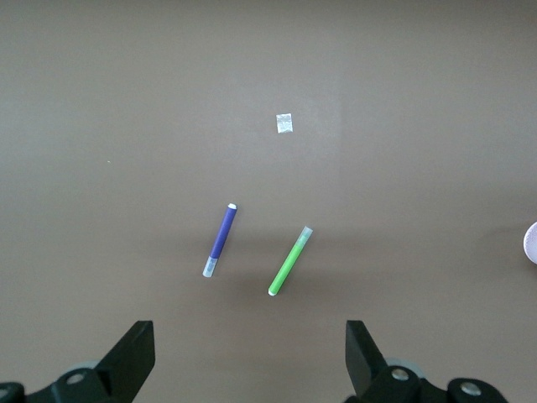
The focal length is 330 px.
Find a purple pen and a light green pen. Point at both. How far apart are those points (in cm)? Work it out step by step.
Purple pen: pixel (232, 207), depth: about 54.1 cm
Light green pen: pixel (294, 255), depth: about 54.0 cm
Difference in the image plane: about 13.0 cm
Depth difference = 54.1 - 54.0 = 0.1 cm
Distance = sqrt(difference in the image plane^2 + depth difference^2) = sqrt(13.0^2 + 0.1^2) = 13.0 cm
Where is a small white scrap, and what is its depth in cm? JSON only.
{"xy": [284, 122], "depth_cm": 52.6}
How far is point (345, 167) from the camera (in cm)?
53.0
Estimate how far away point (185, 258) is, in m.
0.557
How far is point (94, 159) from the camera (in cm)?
54.4
